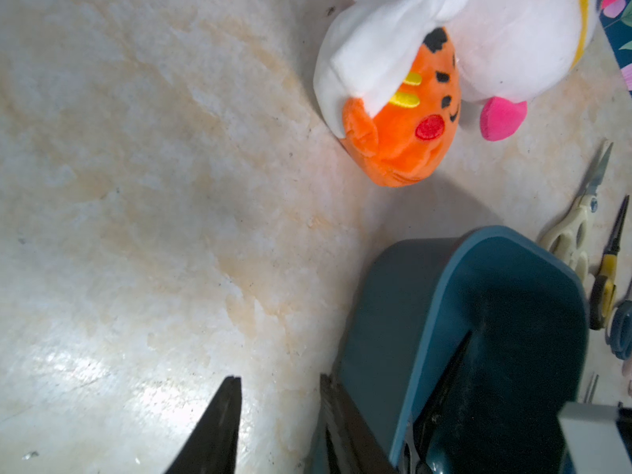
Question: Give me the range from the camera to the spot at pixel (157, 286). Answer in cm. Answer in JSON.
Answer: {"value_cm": 12.9}

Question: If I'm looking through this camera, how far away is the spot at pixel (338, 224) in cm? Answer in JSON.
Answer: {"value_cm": 18.1}

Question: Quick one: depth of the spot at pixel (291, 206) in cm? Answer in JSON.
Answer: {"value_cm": 16.4}

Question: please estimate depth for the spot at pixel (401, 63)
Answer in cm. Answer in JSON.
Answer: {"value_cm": 12.1}

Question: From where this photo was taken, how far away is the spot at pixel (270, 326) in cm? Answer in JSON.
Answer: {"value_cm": 16.1}

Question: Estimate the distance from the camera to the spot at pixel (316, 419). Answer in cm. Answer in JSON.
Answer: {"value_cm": 18.0}

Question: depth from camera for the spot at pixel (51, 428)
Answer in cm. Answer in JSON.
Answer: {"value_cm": 10.9}

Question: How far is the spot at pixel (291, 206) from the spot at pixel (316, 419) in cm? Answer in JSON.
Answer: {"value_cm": 13.5}

